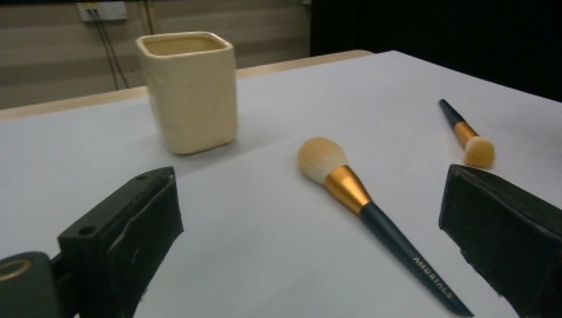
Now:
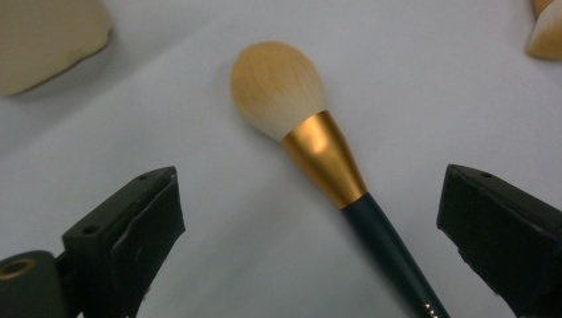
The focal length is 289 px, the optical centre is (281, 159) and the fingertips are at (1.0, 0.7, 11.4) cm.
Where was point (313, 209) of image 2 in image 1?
[339, 217]
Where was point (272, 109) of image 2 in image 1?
[320, 161]
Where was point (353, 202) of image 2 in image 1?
[365, 204]
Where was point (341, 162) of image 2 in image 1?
[357, 187]
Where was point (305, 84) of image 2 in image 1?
[337, 152]
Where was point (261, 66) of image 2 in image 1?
[316, 144]
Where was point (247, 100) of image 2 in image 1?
[307, 158]
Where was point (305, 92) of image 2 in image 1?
[337, 155]
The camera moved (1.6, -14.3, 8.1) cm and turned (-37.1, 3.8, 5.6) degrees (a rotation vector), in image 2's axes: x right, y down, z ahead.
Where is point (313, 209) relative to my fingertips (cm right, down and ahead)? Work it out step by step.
Same point in image 1: (339, 217)
Lens distortion: small
Without the rotation = (339, 217) rotated by (37.1, -3.8, -5.6) degrees = (319, 14)
Disparity in y = 14 - 209 = -195 px
Pixels from centre = 14 - 159 = -145 px
Depth = (focal length · move down - pixels from centre · move ahead) / disparity = (289 · (-14.3) - (-145) · 8.1) / (-195) = (-4132.7 - (-1174.5)) / (-195) = -2958.2 / (-195) = 15.2 cm
Right of the camera = (x - centre x) · depth / focal length = (313 - 281) · 15.2 / 289 = 1.7 cm
Down from the camera = (y - centre y) · depth / focal length = (209 - 159) · 15.2 / 289 = 2.6 cm
Offset = (right, down, depth) - fingertips = (1.7, 2.6, 15.2) - (1.0, 0.7, 11.4) = (0.7, 1.9, 3.8) cm
Is that point where the fingertips would close? no
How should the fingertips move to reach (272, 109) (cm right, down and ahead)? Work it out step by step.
Same point in image 1: (320, 161)
Lens distortion: small
Without the rotation = (320, 161) rotated by (37.1, -3.8, -5.6) degrees = (296, -60)
Disparity in y = -60 - 109 = -169 px
Pixels from centre = -60 - 159 = -219 px
Depth = (focal length · move down - pixels from centre · move ahead) / disparity = (289 · (-14.3) - (-219) · 8.1) / (-169) = (-4132.7 - (-1773.9)) / (-169) = -2358.8 / (-169) = 14.0 cm
Right of the camera = (x - centre x) · depth / focal length = (272 - 281) · 14.0 / 289 = -0.4 cm
Down from the camera = (y - centre y) · depth / focal length = (109 - 159) · 14.0 / 289 = -2.4 cm
Offset = (right, down, depth) - fingertips = (-0.4, -2.4, 14.0) - (1.0, 0.7, 11.4) = (-1.4, -3.1, 2.6) cm
Is that point where the fingertips would close? no
